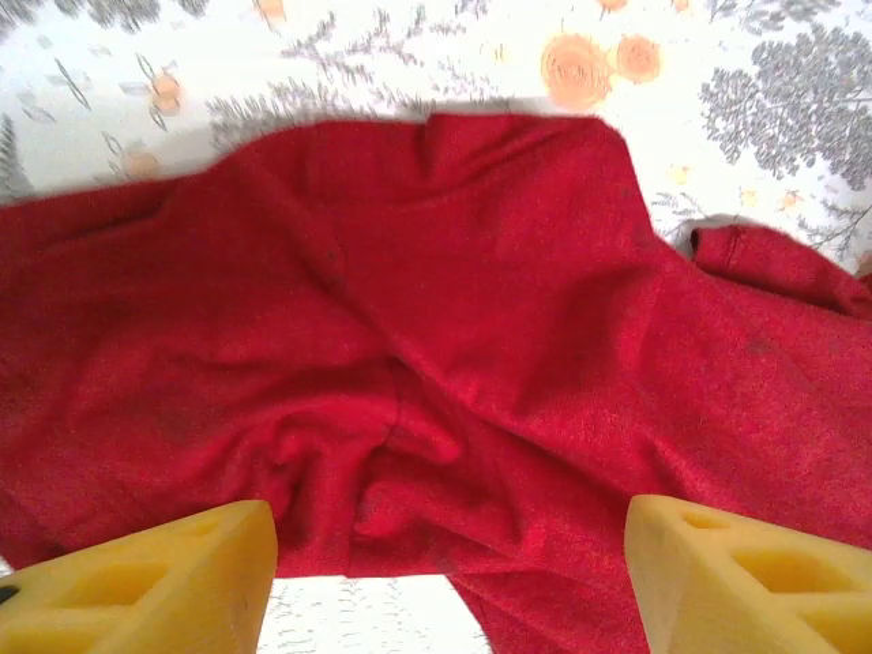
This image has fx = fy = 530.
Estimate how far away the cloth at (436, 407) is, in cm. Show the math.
Real size ≈ 18.9 cm
Endpoints: (436, 117), (436, 571)
Apparent size = 571 − 117 = 454 px
Depth = focal length × real size ÷ apparent size = 530 × 18.9 ÷ 454 = 22.1 cm
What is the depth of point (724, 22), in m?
0.308
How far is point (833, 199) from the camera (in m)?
0.313
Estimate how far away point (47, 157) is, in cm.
20.6
